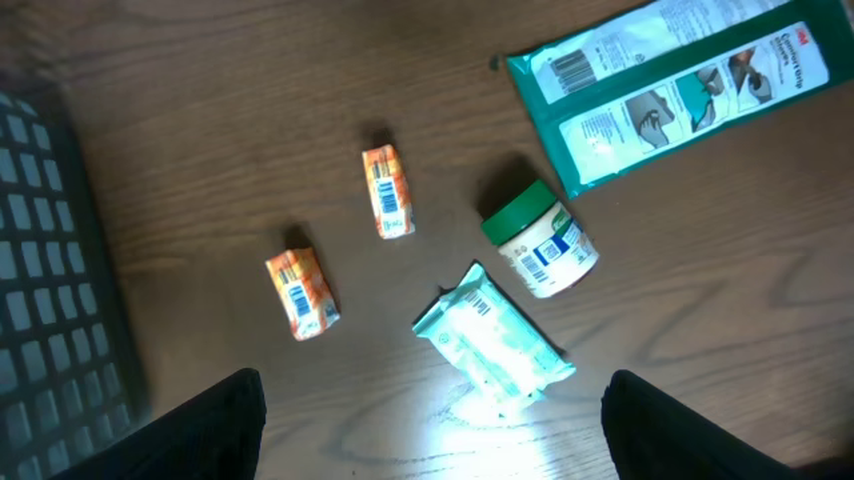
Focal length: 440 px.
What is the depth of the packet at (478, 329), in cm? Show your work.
True size ≈ 12.5 cm
Endpoints: (443, 294), (541, 392)
Size in the image = √((541 - 443)² + (392 - 294)²) = 139 px
Depth = focal length · true size / size in the image = 440 · 12.5 / 139 = 39.6 cm
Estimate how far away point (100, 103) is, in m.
0.414
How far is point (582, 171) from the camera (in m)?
0.391
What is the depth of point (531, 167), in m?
0.408
